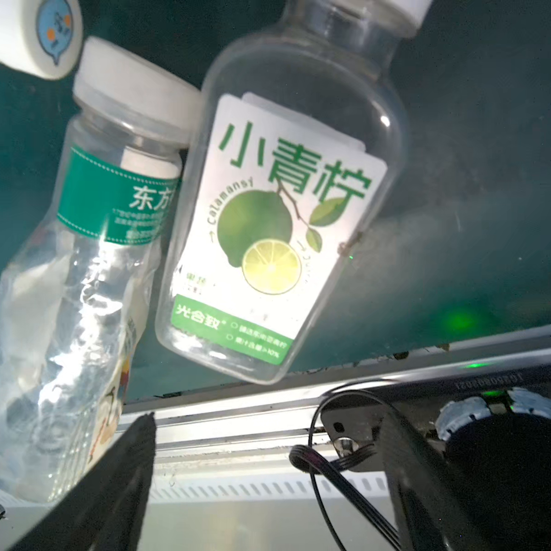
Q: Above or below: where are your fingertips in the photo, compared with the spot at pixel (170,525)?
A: above
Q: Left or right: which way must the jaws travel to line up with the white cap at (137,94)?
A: left
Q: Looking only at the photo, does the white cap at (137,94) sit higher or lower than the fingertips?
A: higher
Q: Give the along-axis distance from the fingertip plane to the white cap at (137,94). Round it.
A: ~5 centimetres
